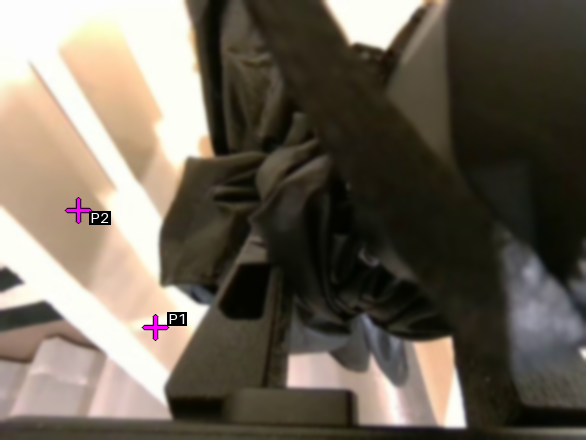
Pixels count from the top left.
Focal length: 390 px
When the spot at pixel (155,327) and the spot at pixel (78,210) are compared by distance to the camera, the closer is the spot at pixel (78,210).
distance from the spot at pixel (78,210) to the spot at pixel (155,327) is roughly 3 in
